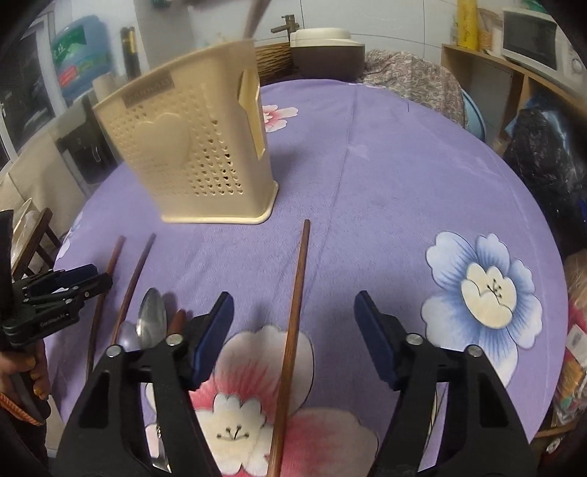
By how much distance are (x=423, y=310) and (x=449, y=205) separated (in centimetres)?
12.2

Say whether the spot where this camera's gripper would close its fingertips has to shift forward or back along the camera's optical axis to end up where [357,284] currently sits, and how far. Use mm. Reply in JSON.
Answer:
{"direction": "forward", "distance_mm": 29}

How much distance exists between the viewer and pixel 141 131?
0.134 metres

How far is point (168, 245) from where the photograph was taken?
20.6 cm

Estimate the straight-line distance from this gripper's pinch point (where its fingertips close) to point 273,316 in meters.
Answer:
0.033

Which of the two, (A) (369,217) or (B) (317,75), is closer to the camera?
(A) (369,217)

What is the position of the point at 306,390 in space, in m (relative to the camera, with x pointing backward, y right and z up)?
(-0.116, 0.008, -0.095)

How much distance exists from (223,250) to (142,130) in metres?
0.127

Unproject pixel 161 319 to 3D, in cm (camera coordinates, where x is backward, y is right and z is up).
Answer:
(-14.2, -10.1, -6.3)

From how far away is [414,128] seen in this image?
0.983ft

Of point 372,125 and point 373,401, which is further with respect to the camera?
point 372,125

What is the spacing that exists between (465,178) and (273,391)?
0.297 meters

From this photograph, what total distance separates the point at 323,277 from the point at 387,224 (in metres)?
0.078

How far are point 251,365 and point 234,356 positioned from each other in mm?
14

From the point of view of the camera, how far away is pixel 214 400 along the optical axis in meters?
0.114

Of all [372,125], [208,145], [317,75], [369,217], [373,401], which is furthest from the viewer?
[317,75]

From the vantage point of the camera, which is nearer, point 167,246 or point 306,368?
point 306,368

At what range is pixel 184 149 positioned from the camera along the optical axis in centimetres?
14.9

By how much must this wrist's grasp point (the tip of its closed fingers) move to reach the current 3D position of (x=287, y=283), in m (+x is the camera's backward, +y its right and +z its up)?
(-0.037, -0.006, 0.002)

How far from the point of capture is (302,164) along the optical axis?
260mm

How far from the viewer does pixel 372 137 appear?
0.287m

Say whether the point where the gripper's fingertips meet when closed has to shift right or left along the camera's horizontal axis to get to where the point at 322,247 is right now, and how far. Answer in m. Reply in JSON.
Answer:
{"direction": "right", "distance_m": 0.022}

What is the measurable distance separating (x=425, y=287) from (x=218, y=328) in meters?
0.144

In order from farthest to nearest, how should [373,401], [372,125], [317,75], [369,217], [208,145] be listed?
[317,75]
[372,125]
[369,217]
[208,145]
[373,401]

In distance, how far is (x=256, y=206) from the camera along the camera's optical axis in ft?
0.651

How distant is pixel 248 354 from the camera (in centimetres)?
13.5

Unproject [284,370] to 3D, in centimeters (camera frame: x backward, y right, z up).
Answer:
(-12.6, -0.6, -8.5)
